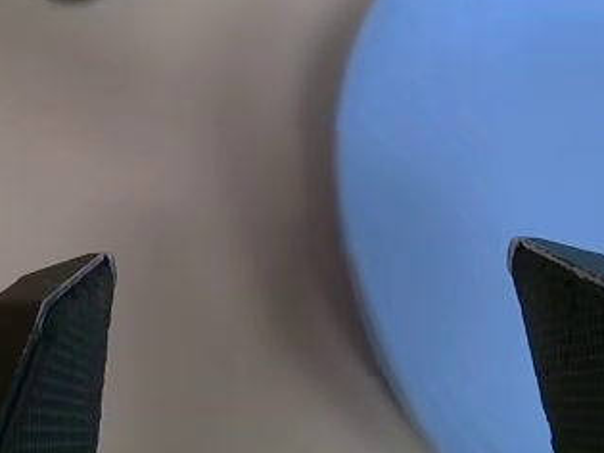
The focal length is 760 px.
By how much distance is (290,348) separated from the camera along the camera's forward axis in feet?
0.552

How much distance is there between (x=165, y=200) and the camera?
0.563 ft

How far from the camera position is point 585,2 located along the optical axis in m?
0.226

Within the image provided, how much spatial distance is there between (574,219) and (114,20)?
0.418 feet

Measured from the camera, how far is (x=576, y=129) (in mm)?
214

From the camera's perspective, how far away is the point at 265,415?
16.1cm

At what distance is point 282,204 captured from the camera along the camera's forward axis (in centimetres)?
18.0

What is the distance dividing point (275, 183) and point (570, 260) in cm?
9.9

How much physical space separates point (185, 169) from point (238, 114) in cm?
2.1

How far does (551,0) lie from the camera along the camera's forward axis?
219 mm

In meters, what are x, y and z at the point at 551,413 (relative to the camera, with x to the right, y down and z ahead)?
(0.030, 0.023, 0.094)

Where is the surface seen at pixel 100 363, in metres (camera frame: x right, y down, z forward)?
(-0.025, 0.017, 0.093)

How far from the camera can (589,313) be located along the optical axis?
3.31 inches

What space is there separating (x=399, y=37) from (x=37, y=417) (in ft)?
0.483

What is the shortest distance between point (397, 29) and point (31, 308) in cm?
13.9

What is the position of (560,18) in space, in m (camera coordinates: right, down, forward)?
(0.073, -0.059, 0.220)

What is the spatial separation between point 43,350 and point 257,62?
0.133m

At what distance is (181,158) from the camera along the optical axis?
176 millimetres
